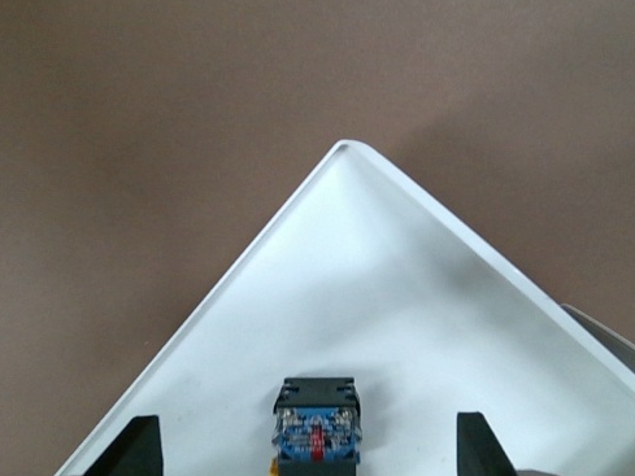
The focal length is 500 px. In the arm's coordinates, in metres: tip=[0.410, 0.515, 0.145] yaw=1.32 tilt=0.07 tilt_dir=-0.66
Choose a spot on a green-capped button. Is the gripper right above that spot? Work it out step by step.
Green-capped button: pixel (317, 426)
Spot straight below the gripper: (320, 345)
Error right in the picture ≈ 0.000 m
Error up in the picture ≈ -0.024 m
Picture right, in the arm's axes = (cos(yaw), sin(yaw)) = (cos(1.32), sin(1.32)) = (0.248, 0.969)
Picture up, in the arm's axes = (-sin(yaw), cos(yaw)) = (-0.969, 0.248)
Move = error right · picture right + error up · picture up = 0.000 · (0.248, 0.969) + (-0.024) · (-0.969, 0.248) = (0.023, -0.006) m
Target = tip + move = (0.410, 0.515) + (0.023, -0.006) = (0.433, 0.509) m
Length of the move = √(0.023² + (-0.006)²) = 0.024 m
Lined up (within 0.02 m)? 0.024 ≥ 0.02, so no
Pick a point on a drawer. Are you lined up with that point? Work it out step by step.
Drawer: pixel (352, 263)
Spot straight below the gripper: (320, 345)
Error right in the picture ≈ 0.015 m
Error up in the picture ≈ 0.038 m
Picture right, in the arm's axes = (cos(yaw), sin(yaw)) = (cos(1.32), sin(1.32)) = (0.248, 0.969)
Picture up, in the arm's axes = (-sin(yaw), cos(yaw)) = (-0.969, 0.248)
Move = error right · picture right + error up · picture up = 0.015 · (0.248, 0.969) + 0.038 · (-0.969, 0.248) = (-0.033, 0.024) m
Target = tip + move = (0.410, 0.515) + (-0.033, 0.024) = (0.377, 0.539) m
Length of the move = √((-0.033)² + 0.024²) = 0.041 m
Lined up (within 0.02 m)? 0.041 ≥ 0.02, so no
